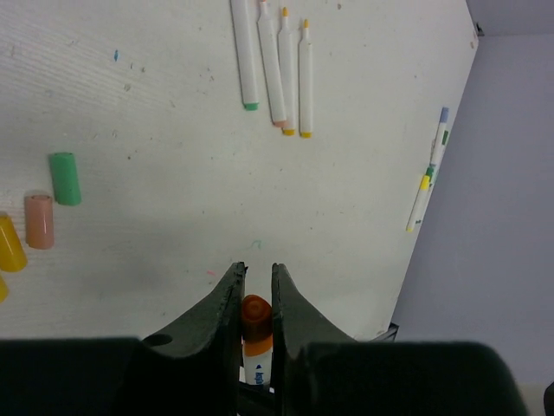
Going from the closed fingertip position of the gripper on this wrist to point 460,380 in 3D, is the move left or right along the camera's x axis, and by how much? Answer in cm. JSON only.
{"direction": "right", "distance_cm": 2.5}

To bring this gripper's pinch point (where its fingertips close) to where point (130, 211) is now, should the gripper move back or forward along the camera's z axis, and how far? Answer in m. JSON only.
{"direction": "forward", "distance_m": 0.092}

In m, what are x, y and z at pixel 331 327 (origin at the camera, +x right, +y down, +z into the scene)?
(0.012, 0.028, 0.081)

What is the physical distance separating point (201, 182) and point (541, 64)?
0.799 m

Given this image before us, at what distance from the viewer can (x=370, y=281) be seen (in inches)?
25.26

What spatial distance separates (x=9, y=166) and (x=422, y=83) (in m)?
0.580

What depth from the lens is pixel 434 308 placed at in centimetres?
80.0

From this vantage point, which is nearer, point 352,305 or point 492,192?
point 352,305

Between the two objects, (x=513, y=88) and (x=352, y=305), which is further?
(x=513, y=88)

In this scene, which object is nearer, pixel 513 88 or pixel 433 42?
pixel 433 42

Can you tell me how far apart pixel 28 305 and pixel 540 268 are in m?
0.837

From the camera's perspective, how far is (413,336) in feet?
2.707

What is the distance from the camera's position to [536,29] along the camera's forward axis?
0.686m

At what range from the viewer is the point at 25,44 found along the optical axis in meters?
0.172

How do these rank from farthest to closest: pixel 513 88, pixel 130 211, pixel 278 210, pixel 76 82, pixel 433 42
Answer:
pixel 513 88 → pixel 433 42 → pixel 278 210 → pixel 130 211 → pixel 76 82

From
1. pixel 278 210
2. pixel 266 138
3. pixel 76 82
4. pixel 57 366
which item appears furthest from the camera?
pixel 278 210

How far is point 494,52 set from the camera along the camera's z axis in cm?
75.6

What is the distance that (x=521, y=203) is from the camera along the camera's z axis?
0.708 m

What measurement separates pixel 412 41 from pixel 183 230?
44.2 cm

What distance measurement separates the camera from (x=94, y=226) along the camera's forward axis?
224 millimetres

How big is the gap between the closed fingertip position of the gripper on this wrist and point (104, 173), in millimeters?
139

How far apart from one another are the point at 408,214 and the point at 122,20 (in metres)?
0.622

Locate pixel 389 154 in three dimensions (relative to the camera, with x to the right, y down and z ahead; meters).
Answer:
(0.172, -0.090, 0.545)

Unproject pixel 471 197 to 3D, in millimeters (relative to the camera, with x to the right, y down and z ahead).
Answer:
(432, -31, 767)

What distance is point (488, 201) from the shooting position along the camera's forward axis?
0.746 meters

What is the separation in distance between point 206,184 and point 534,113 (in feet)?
2.470

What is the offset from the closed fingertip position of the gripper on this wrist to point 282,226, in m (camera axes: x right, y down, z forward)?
(0.008, -0.006, 0.235)
